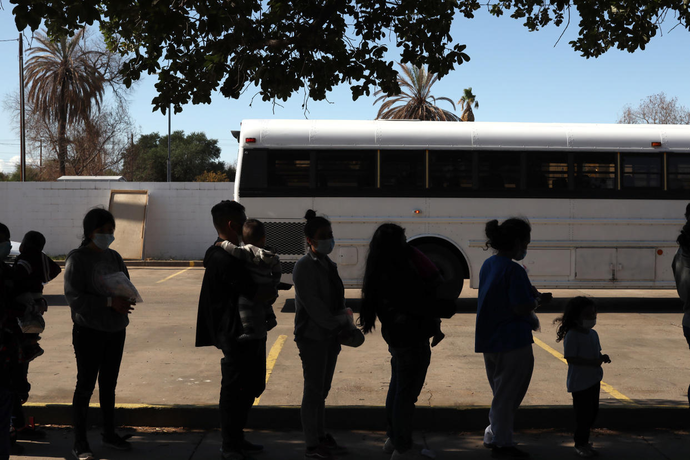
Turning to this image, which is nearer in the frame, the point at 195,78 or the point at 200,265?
the point at 195,78

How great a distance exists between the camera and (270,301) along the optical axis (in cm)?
462

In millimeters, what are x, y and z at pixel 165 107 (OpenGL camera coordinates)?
(-1931, 1320, -7359)

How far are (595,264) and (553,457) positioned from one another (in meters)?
7.50

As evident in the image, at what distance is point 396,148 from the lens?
11.5 m

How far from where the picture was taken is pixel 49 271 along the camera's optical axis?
5578 mm

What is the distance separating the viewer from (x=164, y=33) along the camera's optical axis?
5.73m

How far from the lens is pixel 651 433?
208 inches

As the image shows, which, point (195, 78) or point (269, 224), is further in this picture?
point (269, 224)

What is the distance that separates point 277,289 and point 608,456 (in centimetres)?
257

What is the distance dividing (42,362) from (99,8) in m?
3.85

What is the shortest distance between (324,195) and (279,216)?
32.8 inches

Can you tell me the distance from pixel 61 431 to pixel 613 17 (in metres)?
7.57

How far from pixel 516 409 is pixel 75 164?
36906 millimetres

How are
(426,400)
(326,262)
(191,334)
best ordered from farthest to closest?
(191,334) > (426,400) > (326,262)

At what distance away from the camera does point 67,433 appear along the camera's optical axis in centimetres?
524

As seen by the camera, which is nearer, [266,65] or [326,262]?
[326,262]

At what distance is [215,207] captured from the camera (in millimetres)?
4605

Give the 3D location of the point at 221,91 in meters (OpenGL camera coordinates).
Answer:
(-1.33, 1.49, -7.34)

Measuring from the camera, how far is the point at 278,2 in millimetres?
7227

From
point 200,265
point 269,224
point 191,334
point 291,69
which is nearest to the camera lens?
point 291,69

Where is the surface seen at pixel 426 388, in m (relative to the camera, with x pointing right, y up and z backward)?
(0.76, -1.48, -6.36)

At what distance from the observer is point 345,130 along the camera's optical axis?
1160 cm
